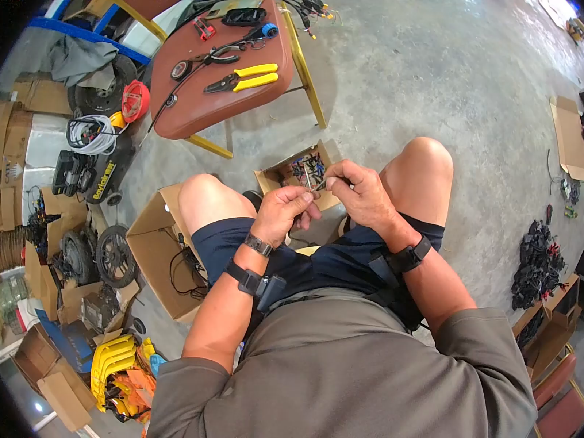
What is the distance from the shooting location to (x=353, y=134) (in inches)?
30.24

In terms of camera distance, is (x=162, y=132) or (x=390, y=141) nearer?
(x=162, y=132)

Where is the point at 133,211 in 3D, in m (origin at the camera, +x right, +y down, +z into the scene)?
(-0.934, -0.049, 1.081)

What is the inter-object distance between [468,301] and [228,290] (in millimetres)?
396

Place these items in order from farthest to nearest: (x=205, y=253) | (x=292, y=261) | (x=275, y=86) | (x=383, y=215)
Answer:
(x=292, y=261), (x=205, y=253), (x=275, y=86), (x=383, y=215)

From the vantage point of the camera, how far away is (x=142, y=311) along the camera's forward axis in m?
1.225

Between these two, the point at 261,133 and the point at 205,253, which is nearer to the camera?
the point at 205,253

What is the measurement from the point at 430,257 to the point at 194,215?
1.464 ft

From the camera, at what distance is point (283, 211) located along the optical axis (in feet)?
1.169

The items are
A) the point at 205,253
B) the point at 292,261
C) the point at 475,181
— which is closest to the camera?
the point at 205,253

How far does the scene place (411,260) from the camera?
1.015 feet

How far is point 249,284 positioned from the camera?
345mm

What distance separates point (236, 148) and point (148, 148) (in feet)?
1.955

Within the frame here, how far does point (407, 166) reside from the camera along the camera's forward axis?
35.7 centimetres

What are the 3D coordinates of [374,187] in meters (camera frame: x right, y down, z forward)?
(0.120, -0.047, 0.310)

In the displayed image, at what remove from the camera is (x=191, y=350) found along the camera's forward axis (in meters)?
0.284

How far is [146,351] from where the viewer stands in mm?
1237

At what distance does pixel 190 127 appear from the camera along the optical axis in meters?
0.458

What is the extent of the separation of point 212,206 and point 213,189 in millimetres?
39

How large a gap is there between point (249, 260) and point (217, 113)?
319 mm

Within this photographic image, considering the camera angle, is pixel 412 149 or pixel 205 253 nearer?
pixel 412 149

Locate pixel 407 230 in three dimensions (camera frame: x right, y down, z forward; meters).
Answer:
(0.182, 0.018, 0.322)

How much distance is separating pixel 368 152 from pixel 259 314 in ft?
2.195
